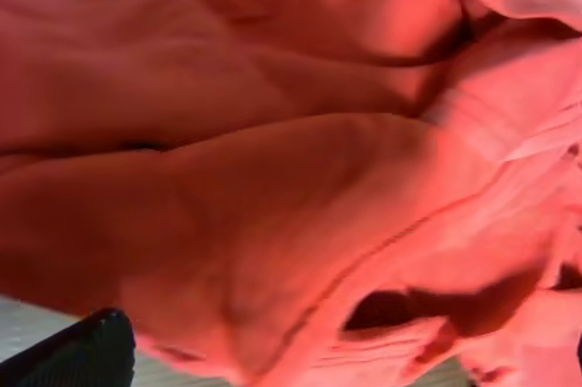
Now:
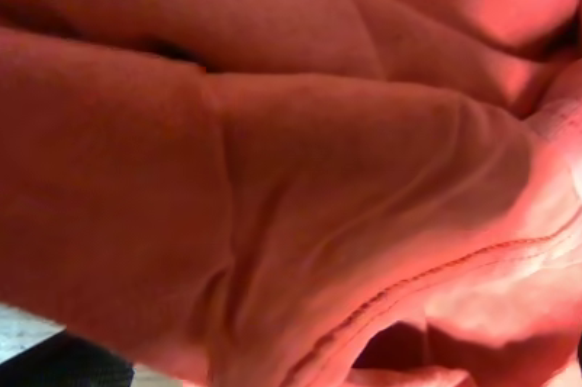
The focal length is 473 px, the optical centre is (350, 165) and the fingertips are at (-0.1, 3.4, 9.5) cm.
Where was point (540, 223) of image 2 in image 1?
[465, 186]
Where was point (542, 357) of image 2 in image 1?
[514, 291]
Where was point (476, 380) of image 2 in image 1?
[454, 320]
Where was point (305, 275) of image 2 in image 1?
[276, 266]
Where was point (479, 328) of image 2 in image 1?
[455, 281]
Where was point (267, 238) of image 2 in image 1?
[235, 246]
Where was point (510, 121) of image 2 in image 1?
[393, 120]
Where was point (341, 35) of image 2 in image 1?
[252, 97]
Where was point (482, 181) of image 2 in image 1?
[388, 170]
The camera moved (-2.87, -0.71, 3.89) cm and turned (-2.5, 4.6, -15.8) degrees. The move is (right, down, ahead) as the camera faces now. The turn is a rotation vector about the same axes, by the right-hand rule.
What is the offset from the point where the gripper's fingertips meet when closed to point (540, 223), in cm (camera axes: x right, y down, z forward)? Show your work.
In image 1: (465, 186)
Lens distortion: small
With the camera's turn undone = (465, 186) rotated by (2.5, -4.6, 15.8) degrees = (419, 190)
Parallax in x = 419 - 540 = -121 px
Pixels from centre = 419 - 350 = 69 px
Depth = (focal length * move right - pixels from centre * move ahead) / parallax = (473 * (-2.87) - 69 * 3.89) / (-121) = (-1357.51 - 268.41) / (-121) = -1625.92 / (-121) = 13.4 cm
Right of the camera = (x - centre x) * depth / focal length = (540 - 350) * 13.4 / 473 = 5.4 cm
Down from the camera = (y - centre y) * depth / focal length = (223 - 165) * 13.4 / 473 = 1.6 cm
From the fingertips = (right, down, depth) - fingertips = (5.4, 1.6, 13.4) - (-0.1, 3.4, 9.5) = (5.5, -1.8, 3.9) cm
Between the fingers? no
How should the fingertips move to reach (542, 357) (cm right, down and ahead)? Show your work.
In image 1: (514, 291)
Lens distortion: small
With the camera's turn undone = (514, 291) rotated by (2.5, -4.6, 15.8) degrees = (435, 300)
Parallax in x = 435 - 542 = -107 px
Pixels from centre = 435 - 350 = 85 px
Depth = (focal length * move right - pixels from centre * move ahead) / parallax = (473 * (-2.87) - 85 * 3.89) / (-107) = (-1357.51 - 330.65) / (-107) = -1688.16 / (-107) = 15.8 cm
Right of the camera = (x - centre x) * depth / focal length = (542 - 350) * 15.8 / 473 = 6.4 cm
Down from the camera = (y - centre y) * depth / focal length = (357 - 165) * 15.8 / 473 = 6.4 cm
From the fingertips = (right, down, depth) - fingertips = (6.4, 6.4, 15.8) - (-0.1, 3.4, 9.5) = (6.5, 3.0, 6.3) cm
Between the fingers? no
